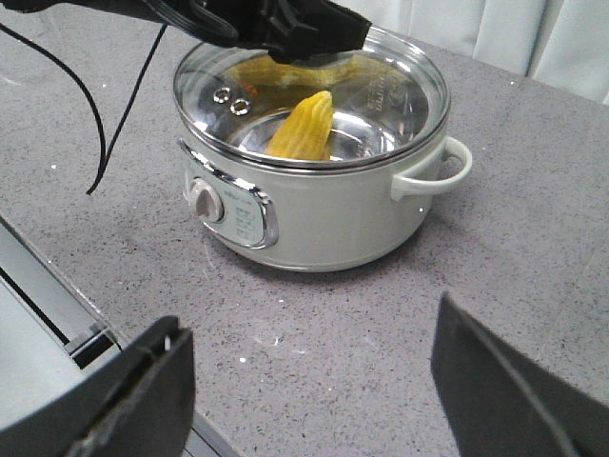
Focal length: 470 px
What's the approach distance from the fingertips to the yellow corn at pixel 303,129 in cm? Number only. 34.5
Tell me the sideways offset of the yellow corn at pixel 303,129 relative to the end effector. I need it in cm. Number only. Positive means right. -0.4
